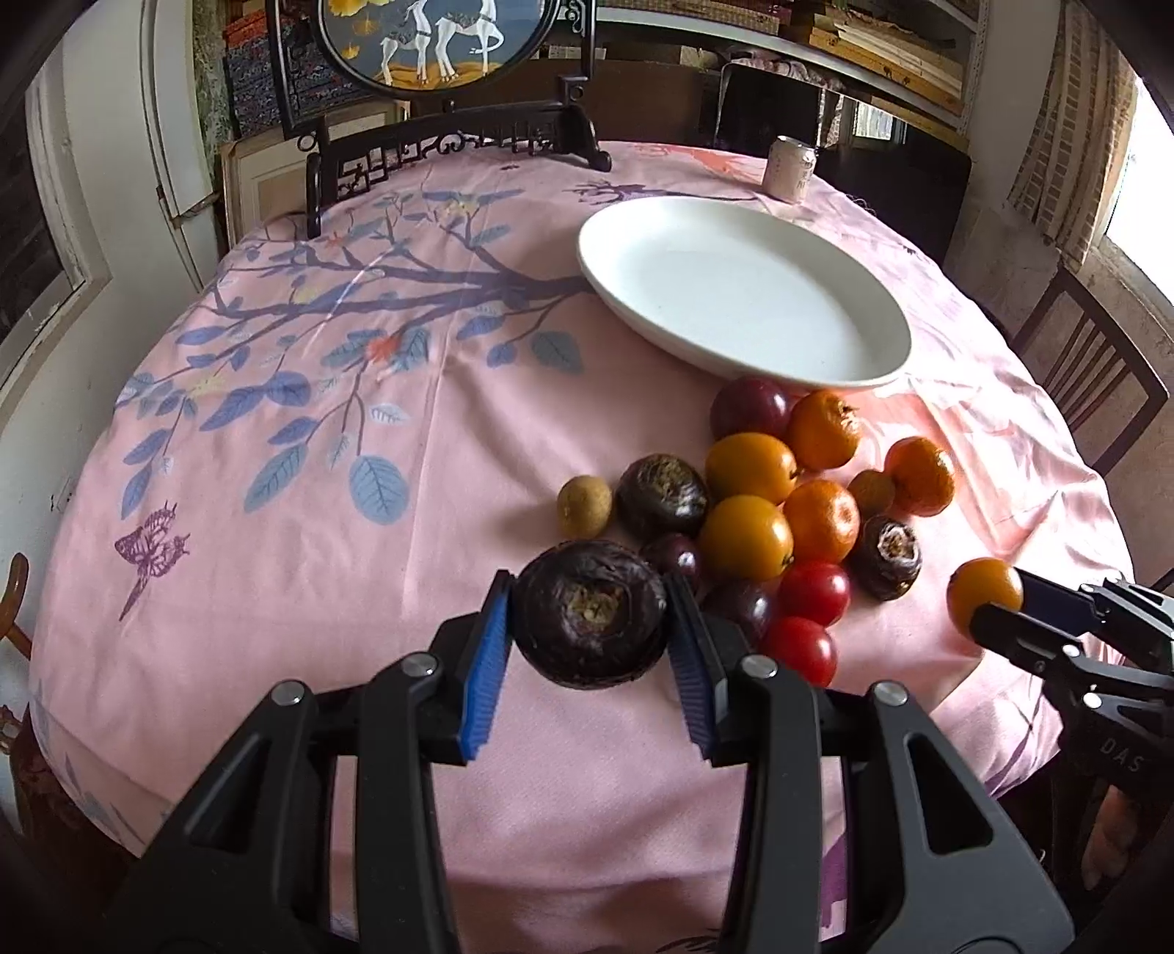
Would the dark brown-purple fruit near (588, 604) be too wide for fingers opened to 0.61 inches? (yes/no)
yes
Compared with the red fruit near (813, 591), is the dark brown-purple fruit near (588, 604) on the right or the left in the picture?
left
Does the orange fruit near (743, 541) have to move farther from or closer to the camera to get to the dark brown-purple fruit near (588, 604)?
closer
Answer farther or closer: relative to the camera, which way must the orange fruit near (743, 541) move to reach the white plate near (727, 286)?
farther
Depth relative to the camera, the red fruit near (813, 591) vs the white plate near (727, 286): closer or farther?
closer
